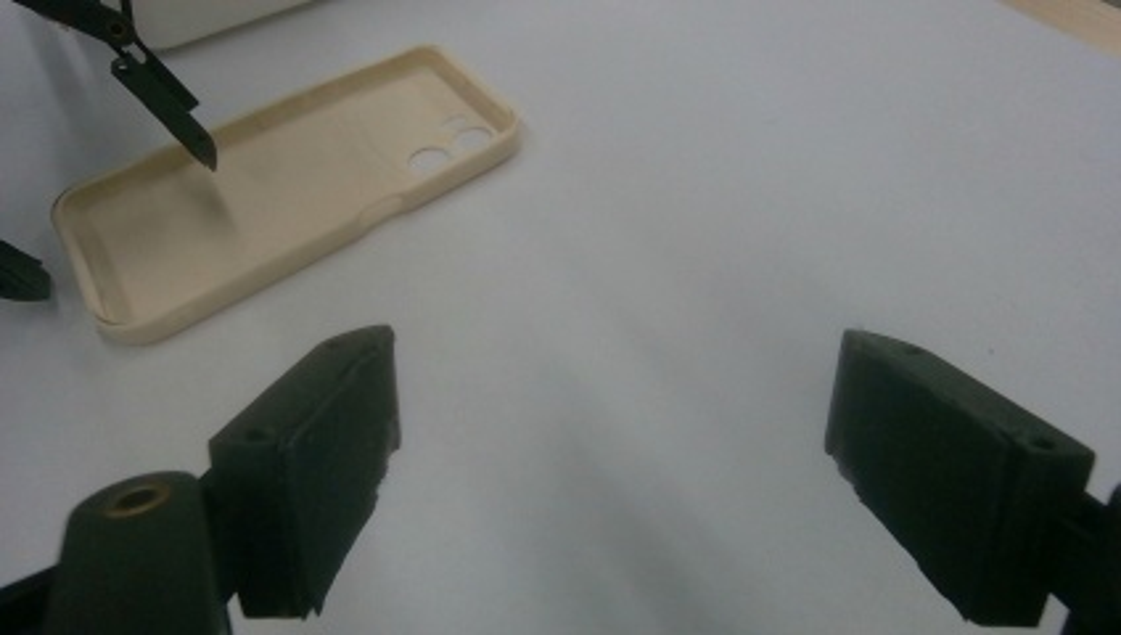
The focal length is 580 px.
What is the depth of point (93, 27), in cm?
17.8
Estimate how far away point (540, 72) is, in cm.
27.1
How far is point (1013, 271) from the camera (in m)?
0.208
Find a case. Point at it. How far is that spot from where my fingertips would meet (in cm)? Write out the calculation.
Where the fingertips would meet: pixel (605, 350), depth ≈ 11.2 cm
Case: pixel (278, 181), depth ≈ 23.2 cm
Ahead = object depth - fingertip depth = 23.2 - 11.2 = 12.0 cm
Right of the fingertips ≈ -12.3 cm
Down from the fingertips ≈ -6.2 cm
Distance = √(ahead² + right² + down²) = √(12.0² + (-12.3)² + (-6.2)²) = 18.3 cm
